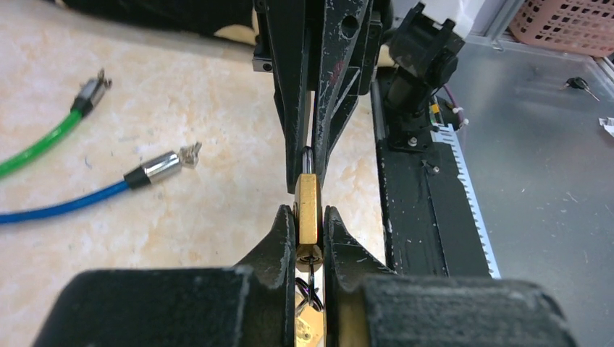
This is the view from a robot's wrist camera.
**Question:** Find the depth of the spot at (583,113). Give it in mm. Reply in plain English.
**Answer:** From where the picture was taken, the spot at (583,113) is about 585 millimeters away.

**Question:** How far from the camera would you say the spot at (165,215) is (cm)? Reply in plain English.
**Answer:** The camera sees the spot at (165,215) at a depth of 34.7 centimeters.

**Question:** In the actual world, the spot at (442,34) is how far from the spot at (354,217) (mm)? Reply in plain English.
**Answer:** The spot at (442,34) and the spot at (354,217) are 249 millimeters apart.

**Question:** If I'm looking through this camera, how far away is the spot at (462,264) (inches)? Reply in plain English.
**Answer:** From where the picture was taken, the spot at (462,264) is about 14.1 inches away.

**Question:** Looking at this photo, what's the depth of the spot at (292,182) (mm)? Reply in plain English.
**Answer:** The spot at (292,182) lies at roughly 153 millimeters from the camera.

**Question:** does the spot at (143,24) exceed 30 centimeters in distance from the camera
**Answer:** Yes.

